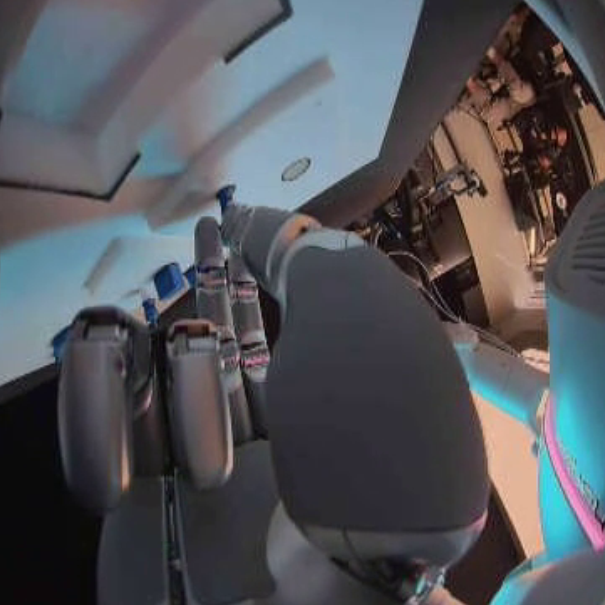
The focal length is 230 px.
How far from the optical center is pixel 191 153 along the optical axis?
0.083 meters

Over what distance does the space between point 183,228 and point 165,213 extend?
1.04 inches

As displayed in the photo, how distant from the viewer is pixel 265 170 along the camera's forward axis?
124mm

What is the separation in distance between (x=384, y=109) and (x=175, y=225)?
0.155m

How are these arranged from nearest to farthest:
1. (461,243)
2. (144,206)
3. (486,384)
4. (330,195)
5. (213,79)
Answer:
(213,79) < (144,206) < (330,195) < (486,384) < (461,243)

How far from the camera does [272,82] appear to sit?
0.073 m

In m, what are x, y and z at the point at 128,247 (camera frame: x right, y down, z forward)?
(-0.103, -0.027, 0.108)

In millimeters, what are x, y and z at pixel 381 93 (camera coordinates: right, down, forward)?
(50, -104, 113)

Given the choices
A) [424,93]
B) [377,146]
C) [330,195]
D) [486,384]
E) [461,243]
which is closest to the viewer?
[424,93]

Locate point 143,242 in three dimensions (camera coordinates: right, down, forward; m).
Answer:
(-0.097, -0.030, 0.115)

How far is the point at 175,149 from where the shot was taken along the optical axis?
0.075 m

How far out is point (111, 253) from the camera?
102 mm

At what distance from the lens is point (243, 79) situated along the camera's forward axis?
0.211ft

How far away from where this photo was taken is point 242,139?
0.288 feet

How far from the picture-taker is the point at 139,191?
8.1 centimetres

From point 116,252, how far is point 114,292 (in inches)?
2.30

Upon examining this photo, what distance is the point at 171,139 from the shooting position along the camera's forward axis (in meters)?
0.069

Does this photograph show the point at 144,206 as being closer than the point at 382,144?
Yes

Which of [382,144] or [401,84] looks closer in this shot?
[401,84]

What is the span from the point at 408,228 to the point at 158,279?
0.636 meters

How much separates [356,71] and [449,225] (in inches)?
63.71

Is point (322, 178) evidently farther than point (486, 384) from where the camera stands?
No
